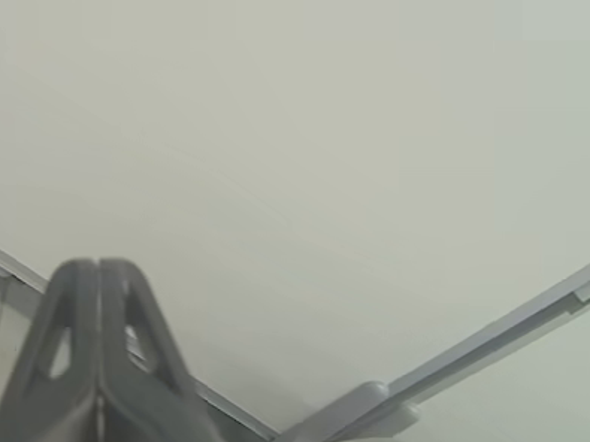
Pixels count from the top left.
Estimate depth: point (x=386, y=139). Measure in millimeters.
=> 800 millimeters
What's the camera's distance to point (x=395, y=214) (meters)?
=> 0.863 meters
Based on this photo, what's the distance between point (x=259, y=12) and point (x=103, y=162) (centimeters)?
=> 21.7 centimeters
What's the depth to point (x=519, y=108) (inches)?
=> 31.7 inches
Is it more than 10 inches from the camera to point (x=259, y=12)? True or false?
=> true
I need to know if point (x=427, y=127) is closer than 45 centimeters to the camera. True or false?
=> false
